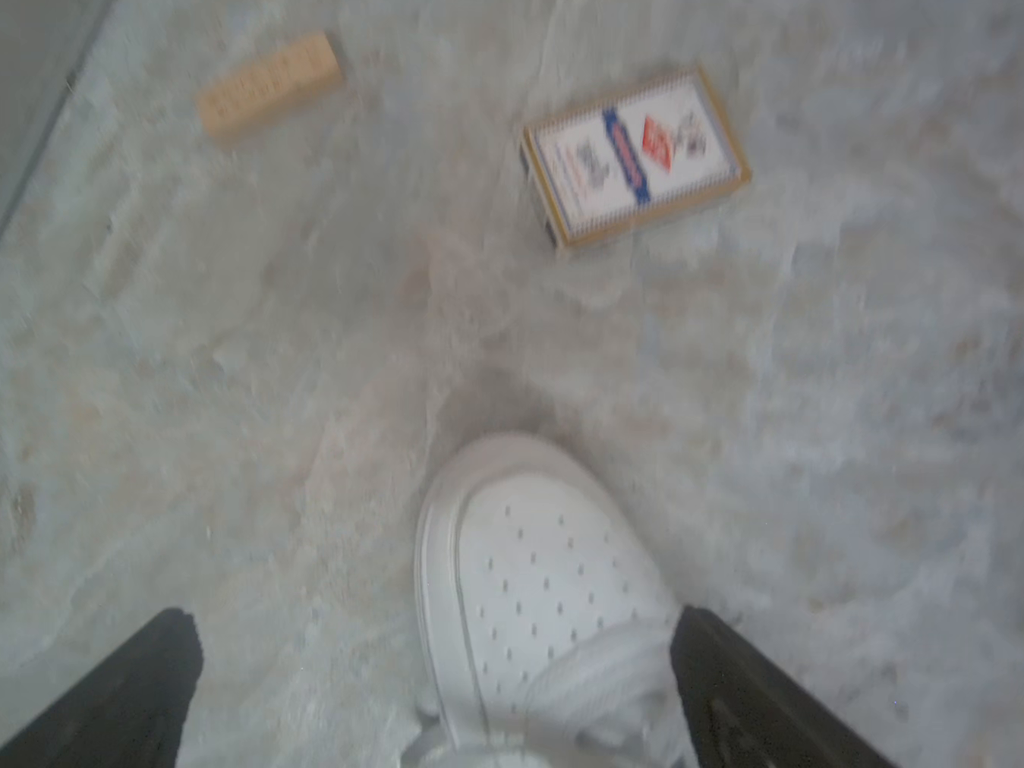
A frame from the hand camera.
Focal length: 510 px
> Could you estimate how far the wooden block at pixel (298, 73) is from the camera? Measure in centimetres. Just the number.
25.9
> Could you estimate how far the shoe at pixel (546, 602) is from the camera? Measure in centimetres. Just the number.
16.9
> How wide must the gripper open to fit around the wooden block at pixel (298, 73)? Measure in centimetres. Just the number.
3.0
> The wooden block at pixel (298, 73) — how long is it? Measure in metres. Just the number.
0.074
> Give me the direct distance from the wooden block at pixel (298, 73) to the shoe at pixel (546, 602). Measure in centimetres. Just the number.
25.0
